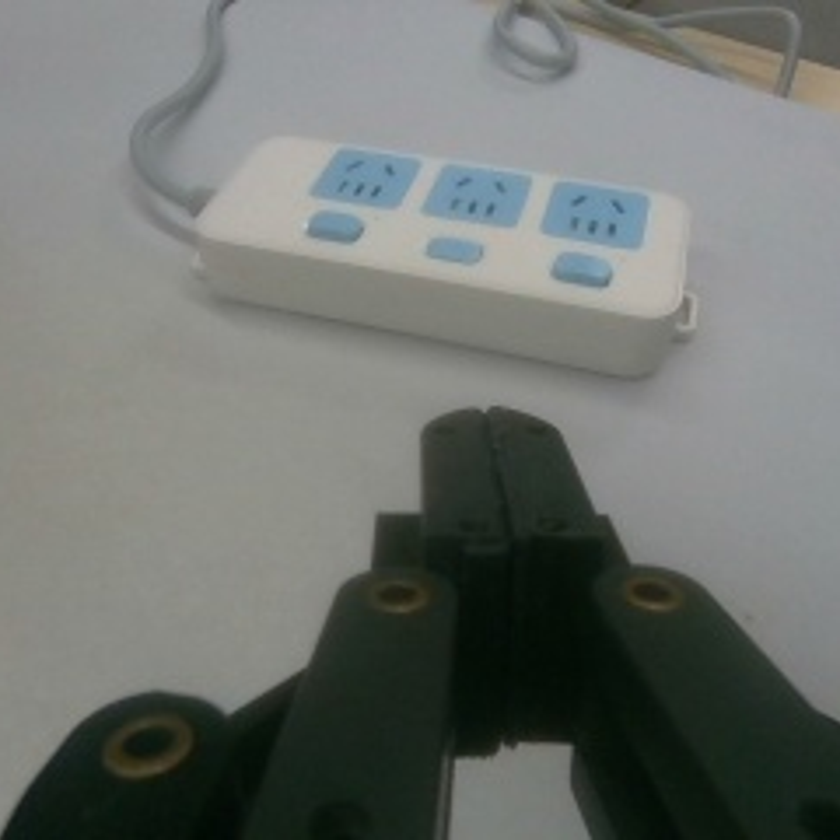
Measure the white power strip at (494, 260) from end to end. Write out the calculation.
Physical size ≈ 16.6 cm
Edge pixels: (202, 213), (689, 292)
Size in pixels = √((689 - 202)² + (292 - 213)²) = 493 px
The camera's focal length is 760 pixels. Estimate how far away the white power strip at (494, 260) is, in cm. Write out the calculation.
Depth = focal length × physical size / size in pixels = 760 × 16.6 / 493 = 25.6 cm
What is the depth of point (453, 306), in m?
0.249
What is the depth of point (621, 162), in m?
0.341
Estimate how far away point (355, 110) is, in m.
0.373
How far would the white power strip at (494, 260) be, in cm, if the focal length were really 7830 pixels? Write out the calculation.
Depth = focal length × physical size / size in pixels = 7830 × 16.6 / 493 = 263.6 cm
